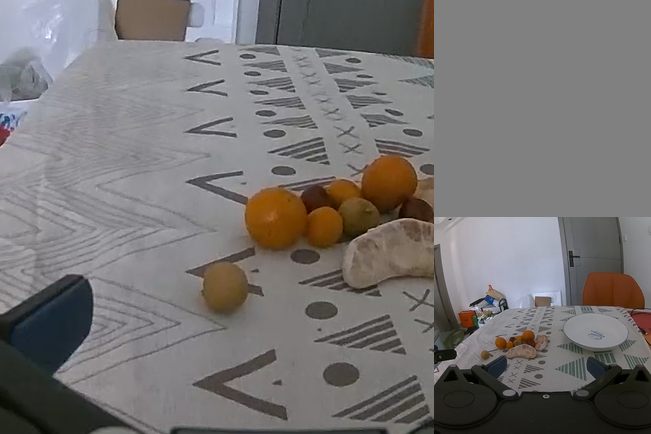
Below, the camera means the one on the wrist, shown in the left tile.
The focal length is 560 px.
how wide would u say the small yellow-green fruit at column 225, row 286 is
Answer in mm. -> About 27 millimetres
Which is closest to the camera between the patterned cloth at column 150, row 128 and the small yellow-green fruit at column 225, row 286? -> The small yellow-green fruit
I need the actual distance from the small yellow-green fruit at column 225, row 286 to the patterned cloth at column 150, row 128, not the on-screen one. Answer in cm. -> About 21.4 centimetres
